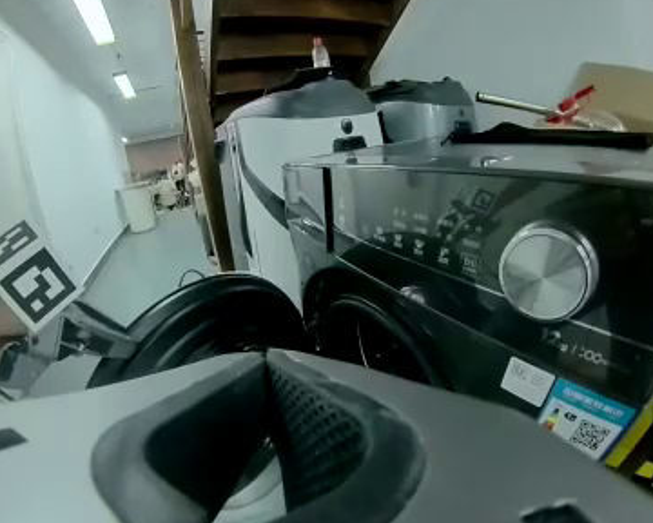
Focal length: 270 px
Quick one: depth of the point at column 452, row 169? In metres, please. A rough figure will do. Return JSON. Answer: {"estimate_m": 0.22}
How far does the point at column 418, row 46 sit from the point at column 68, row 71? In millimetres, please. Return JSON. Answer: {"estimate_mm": 3603}
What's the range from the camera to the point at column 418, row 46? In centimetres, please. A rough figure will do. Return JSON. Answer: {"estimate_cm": 144}
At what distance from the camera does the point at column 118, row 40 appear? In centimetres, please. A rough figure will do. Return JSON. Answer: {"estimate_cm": 189}
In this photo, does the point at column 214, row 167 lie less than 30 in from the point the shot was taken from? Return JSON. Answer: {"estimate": false}
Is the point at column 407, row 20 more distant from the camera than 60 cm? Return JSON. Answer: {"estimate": true}
